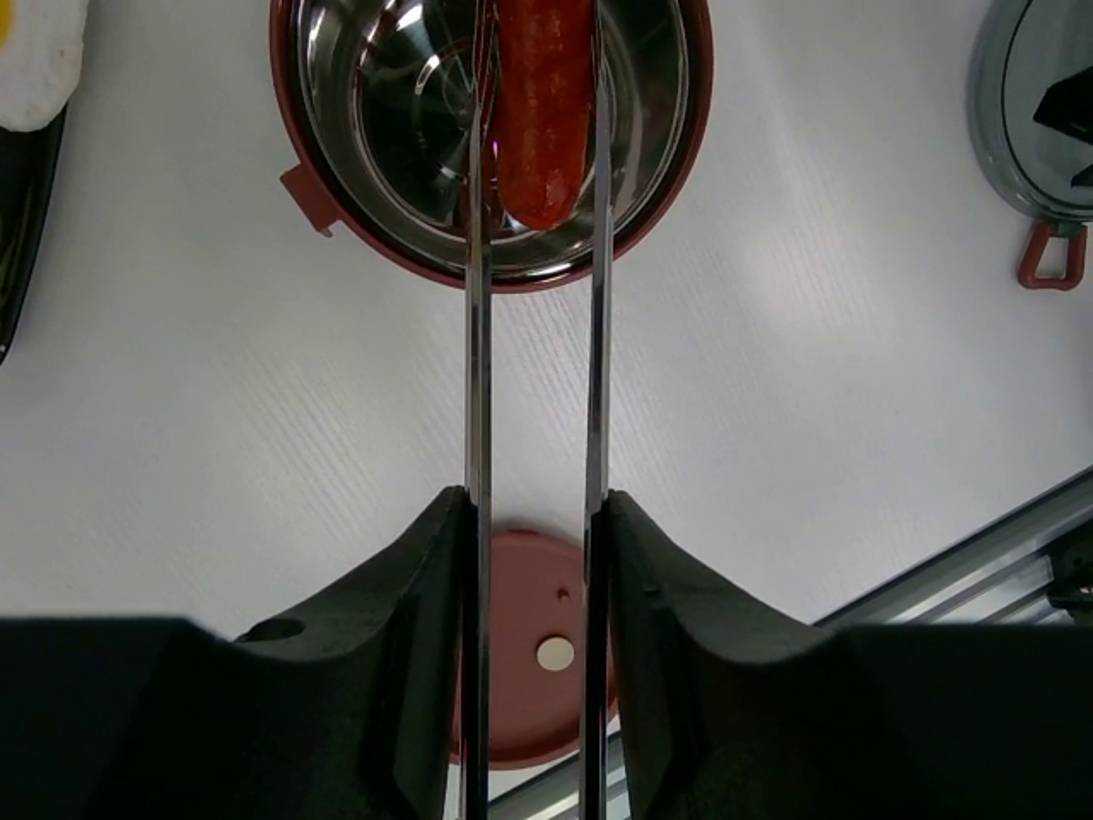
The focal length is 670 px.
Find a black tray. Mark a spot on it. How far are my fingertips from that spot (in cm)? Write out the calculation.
Where the fingertips would meet: at (540, 502), depth ≈ 14.9 cm
Black tray: at (28, 154), depth ≈ 25.8 cm
Forward = object depth − fingertip depth = 25.8 − 14.9 = 10.9 cm
Right of the fingertips ≈ -20.2 cm
Down from the fingertips ≈ -12.2 cm
Total distance = √(forward² + right² + down²) = √(10.9² + (-20.2)² + (-12.2)²) = 26.0 cm
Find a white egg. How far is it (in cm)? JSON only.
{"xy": [40, 29], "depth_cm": 23.9}
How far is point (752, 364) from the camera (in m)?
0.36
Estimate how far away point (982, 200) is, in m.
0.36
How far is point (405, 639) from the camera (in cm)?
8.3
